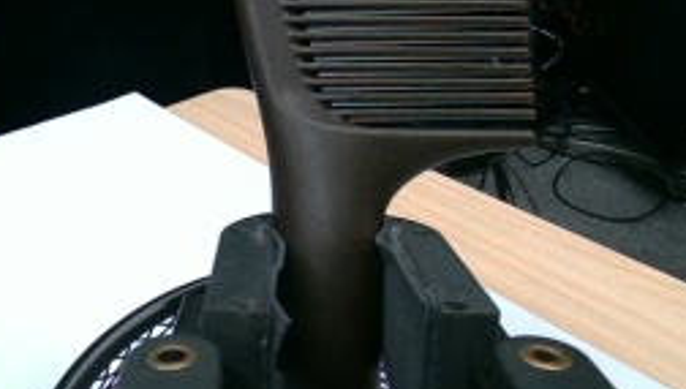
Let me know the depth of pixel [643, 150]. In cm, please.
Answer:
156.6
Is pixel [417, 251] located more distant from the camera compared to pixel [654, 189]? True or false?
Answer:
False.
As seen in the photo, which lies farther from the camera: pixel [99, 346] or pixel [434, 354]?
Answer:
pixel [99, 346]
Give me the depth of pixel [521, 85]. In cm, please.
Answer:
9.4
